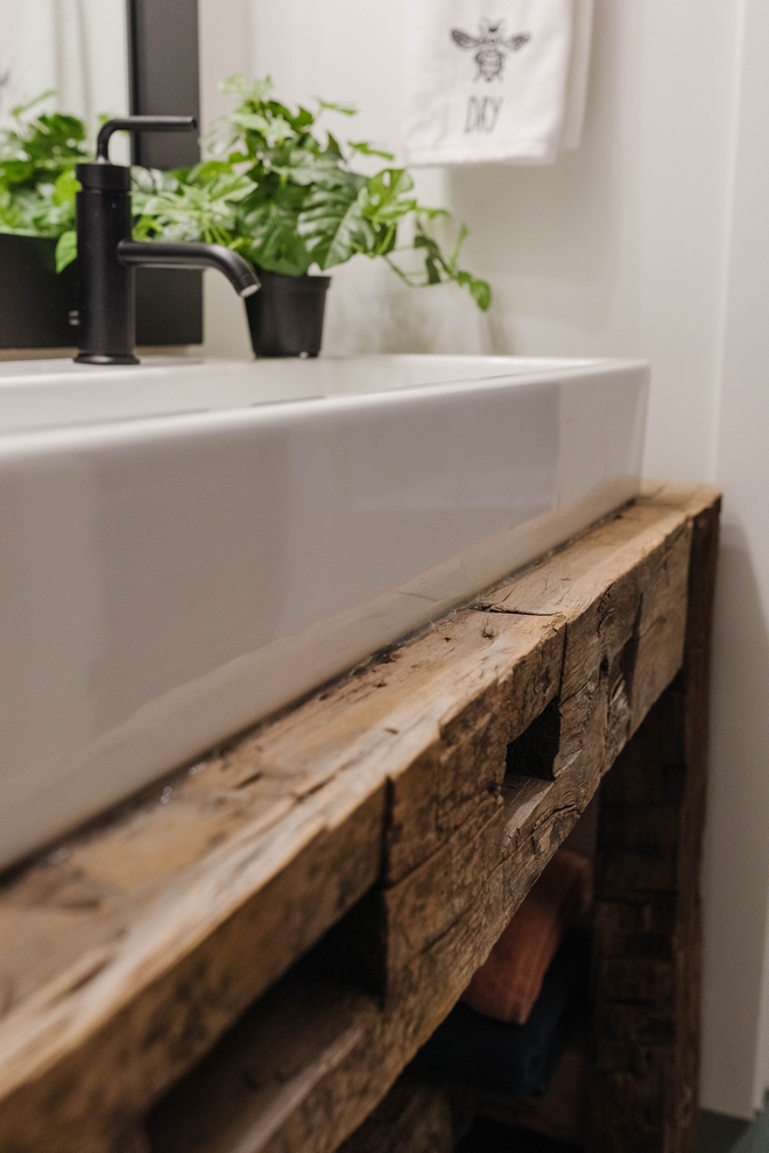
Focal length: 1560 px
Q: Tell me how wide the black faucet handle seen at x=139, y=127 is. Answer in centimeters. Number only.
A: 1.5
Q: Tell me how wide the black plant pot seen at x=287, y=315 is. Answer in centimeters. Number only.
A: 9.4
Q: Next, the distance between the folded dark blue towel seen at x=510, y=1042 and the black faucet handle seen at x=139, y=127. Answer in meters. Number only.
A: 1.082
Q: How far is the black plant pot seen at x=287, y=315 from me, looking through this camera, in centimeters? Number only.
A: 179.3
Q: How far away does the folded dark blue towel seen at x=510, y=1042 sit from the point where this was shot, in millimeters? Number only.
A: 1784
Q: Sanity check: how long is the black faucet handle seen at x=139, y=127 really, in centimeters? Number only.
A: 10.0
